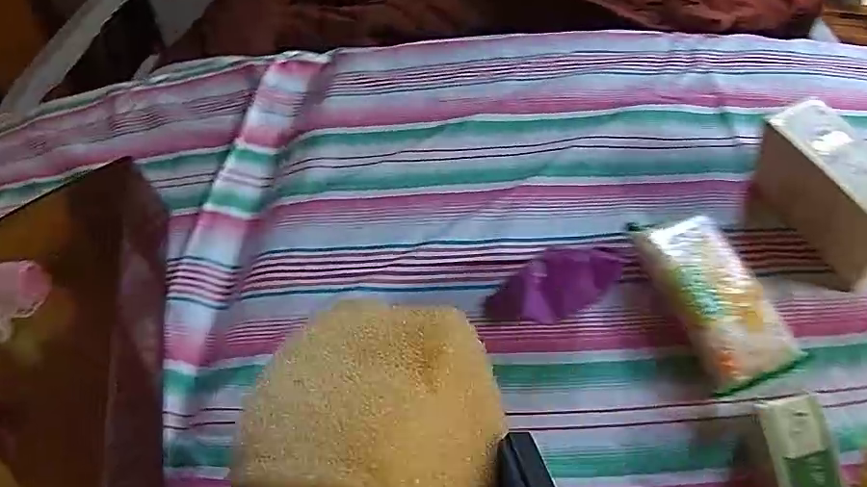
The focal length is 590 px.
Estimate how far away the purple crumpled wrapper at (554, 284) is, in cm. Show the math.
Physical size ≈ 3.4 cm
Edge pixels: (554, 248), (554, 323)
Size in pixels = 323 − 248 = 75 px
Distance from the camera = focal length × physical size / size in pixels = 590 × 3.4 / 75 = 26.7 cm
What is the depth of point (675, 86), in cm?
36.9
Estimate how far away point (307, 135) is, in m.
0.41
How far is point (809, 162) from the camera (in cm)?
25.3
